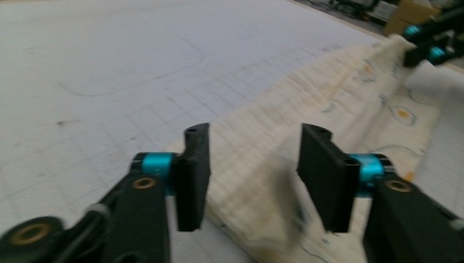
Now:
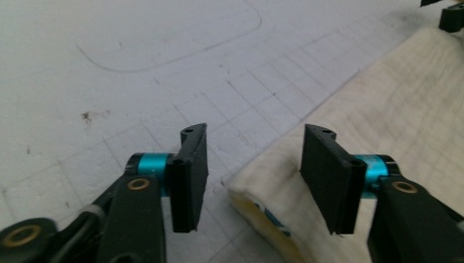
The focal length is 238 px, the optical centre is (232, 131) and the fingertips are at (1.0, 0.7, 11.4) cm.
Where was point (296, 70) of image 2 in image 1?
[225, 88]
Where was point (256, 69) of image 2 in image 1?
[193, 89]
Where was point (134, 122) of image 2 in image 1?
[94, 125]
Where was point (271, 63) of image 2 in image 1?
[206, 84]
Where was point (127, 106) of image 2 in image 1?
[91, 116]
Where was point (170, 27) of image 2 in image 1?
[129, 66]
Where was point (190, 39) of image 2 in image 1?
[144, 73]
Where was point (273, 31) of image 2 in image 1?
[211, 63]
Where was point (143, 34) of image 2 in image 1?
[108, 71]
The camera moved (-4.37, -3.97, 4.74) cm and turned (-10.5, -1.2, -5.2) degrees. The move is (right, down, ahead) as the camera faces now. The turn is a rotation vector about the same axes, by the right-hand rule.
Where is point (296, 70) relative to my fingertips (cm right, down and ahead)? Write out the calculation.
In image 1: (225, 88)
Lens distortion: small
Without the rotation = (225, 88) rotated by (10.5, 1.2, 5.2) degrees = (236, 41)
Parallax in x = 236 - 296 = -60 px
Pixels from centre = 236 - 232 = 4 px
Depth = (focal length * move right - pixels from centre * move ahead) / parallax = (238 * (-4.37) - 4 * 4.74) / (-60) = (-1040.06 - 18.96) / (-60) = -1059.02 / (-60) = 17.7 cm
Right of the camera = (x - centre x) * depth / focal length = (296 - 232) * 17.7 / 238 = 4.8 cm
Down from the camera = (y - centre y) * depth / focal length = (70 - 131) * 17.7 / 238 = -4.5 cm
From the fingertips = (right, down, depth) - fingertips = (4.8, -4.5, 17.7) - (1.0, 0.7, 11.4) = (3.8, -5.2, 6.3) cm
Would the fingertips close on that exact spot? no
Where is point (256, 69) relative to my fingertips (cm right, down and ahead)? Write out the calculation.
In image 1: (193, 89)
Lens distortion: small
Without the rotation = (193, 89) rotated by (10.5, 1.2, 5.2) degrees = (202, 39)
Parallax in x = 202 - 256 = -54 px
Pixels from centre = 202 - 232 = -30 px
Depth = (focal length * move right - pixels from centre * move ahead) / parallax = (238 * (-4.37) - (-30) * 4.74) / (-54) = (-1040.06 - (-142.2)) / (-54) = -897.86 / (-54) = 16.6 cm
Right of the camera = (x - centre x) * depth / focal length = (256 - 232) * 16.6 / 238 = 1.7 cm
Down from the camera = (y - centre y) * depth / focal length = (69 - 131) * 16.6 / 238 = -4.3 cm
From the fingertips = (right, down, depth) - fingertips = (1.7, -4.3, 16.6) - (1.0, 0.7, 11.4) = (0.7, -5.0, 5.2) cm
Would the fingertips close on that exact spot? no
